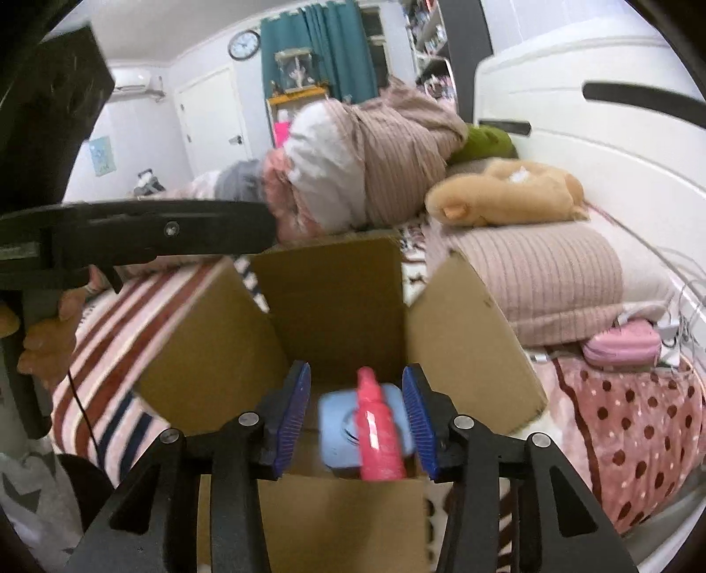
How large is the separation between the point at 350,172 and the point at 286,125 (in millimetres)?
2309

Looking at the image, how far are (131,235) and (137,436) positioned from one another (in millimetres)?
374

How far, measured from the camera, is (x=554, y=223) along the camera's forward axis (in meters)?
0.354

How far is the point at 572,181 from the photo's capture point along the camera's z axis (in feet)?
1.252

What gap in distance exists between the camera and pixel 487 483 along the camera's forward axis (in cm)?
5.0

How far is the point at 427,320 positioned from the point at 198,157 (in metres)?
3.808

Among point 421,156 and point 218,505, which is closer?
point 218,505

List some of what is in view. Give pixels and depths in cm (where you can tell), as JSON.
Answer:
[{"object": "polka-dot blanket", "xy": [627, 432]}, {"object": "open cardboard box", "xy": [336, 304], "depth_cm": 24.6}, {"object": "tan plush toy", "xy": [508, 199], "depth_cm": 38.2}, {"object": "small pink pouch", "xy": [622, 348]}, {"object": "ribbed beige pillow", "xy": [543, 273], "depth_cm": 27.1}]

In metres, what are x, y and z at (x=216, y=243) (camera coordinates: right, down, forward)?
(-0.048, -0.020, 0.086)

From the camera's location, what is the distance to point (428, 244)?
1.803 ft

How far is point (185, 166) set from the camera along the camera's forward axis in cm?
273.5

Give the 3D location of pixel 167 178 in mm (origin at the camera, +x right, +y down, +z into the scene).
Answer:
(-2215, -1472, 2461)

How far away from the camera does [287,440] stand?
0.076 meters

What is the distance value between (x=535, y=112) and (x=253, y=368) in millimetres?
998

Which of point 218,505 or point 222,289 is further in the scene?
point 222,289

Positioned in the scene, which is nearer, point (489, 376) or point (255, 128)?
point (489, 376)

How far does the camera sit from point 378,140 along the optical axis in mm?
531

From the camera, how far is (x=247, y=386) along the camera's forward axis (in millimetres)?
213
